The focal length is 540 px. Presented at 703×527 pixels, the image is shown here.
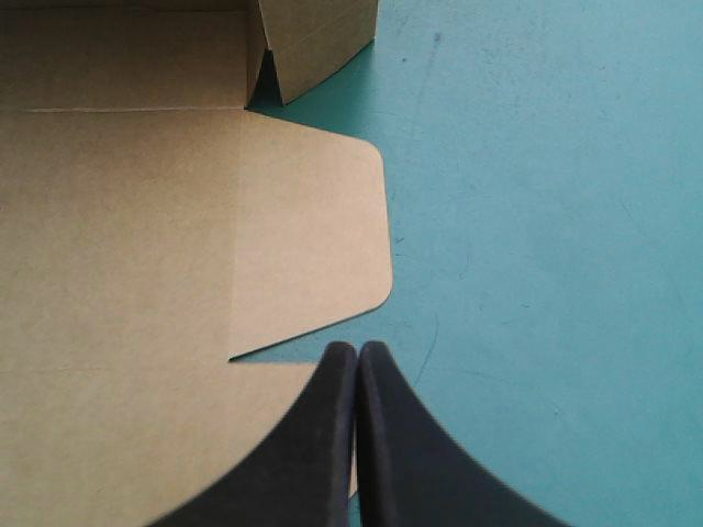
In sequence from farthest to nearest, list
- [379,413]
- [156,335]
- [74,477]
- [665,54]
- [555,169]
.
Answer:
1. [665,54]
2. [555,169]
3. [156,335]
4. [74,477]
5. [379,413]

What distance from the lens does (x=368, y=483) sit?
0.287 ft

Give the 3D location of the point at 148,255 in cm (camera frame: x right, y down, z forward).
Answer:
(-12.6, 1.1, 34.2)

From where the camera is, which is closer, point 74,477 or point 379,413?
point 379,413

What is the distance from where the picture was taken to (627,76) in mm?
429

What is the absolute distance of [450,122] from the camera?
40.1 centimetres

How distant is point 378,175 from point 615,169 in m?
0.17

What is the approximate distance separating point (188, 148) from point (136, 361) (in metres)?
0.15

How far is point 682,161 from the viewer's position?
0.40 m

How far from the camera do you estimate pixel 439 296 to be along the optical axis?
341mm

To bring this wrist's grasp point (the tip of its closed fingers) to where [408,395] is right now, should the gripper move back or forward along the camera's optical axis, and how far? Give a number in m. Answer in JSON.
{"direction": "back", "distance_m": 0.028}

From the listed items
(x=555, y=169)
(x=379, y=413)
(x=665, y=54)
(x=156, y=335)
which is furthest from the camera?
(x=665, y=54)

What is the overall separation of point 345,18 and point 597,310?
0.25 meters

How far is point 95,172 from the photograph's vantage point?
0.37 metres

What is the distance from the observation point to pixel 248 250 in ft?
1.14

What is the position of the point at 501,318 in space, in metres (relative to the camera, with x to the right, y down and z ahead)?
(0.094, 0.050, 0.337)

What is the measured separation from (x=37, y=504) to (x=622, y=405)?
0.32 m

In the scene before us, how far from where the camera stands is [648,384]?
1.066 ft

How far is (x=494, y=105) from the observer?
0.41 metres

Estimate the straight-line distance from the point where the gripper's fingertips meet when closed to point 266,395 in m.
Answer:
0.20

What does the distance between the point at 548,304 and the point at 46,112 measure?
0.36m

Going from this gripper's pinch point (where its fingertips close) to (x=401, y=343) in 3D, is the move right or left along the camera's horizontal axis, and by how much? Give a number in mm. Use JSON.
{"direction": "right", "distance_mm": 30}

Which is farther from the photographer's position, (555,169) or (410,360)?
(555,169)

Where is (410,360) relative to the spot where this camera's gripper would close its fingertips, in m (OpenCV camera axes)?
(0.034, 0.041, 0.200)

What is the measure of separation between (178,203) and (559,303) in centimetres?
25.4

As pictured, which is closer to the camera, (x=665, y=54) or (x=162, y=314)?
(x=162, y=314)

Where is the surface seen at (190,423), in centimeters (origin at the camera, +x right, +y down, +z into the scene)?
(-8.7, 10.2, 30.0)
